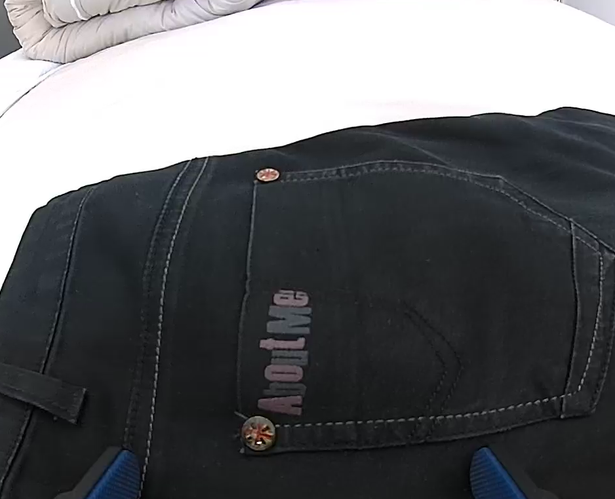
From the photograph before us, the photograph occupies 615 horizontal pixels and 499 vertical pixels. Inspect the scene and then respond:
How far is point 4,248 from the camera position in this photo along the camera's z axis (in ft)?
0.797

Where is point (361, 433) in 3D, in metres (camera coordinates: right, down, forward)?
(0.016, 0.052, 0.107)

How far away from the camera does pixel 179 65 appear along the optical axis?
502 mm

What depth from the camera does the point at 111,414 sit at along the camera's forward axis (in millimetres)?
117

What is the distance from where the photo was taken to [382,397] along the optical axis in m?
0.112

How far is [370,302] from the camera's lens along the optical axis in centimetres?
13.0

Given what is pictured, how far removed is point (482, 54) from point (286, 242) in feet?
1.321

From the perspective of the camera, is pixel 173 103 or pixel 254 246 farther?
pixel 173 103

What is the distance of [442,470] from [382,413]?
0.025 metres

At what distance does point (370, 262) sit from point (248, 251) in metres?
0.045

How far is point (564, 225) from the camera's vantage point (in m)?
0.136

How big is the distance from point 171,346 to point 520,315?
0.386 feet

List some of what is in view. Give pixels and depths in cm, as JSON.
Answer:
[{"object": "white bed", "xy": [237, 76], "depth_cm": 41.0}]

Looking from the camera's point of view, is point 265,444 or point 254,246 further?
point 254,246

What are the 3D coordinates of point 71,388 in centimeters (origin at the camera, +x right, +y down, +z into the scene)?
(-8.5, 4.6, 12.2)

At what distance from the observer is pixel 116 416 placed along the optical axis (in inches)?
4.58

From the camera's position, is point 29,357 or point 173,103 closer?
point 29,357

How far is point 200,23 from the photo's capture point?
760 millimetres
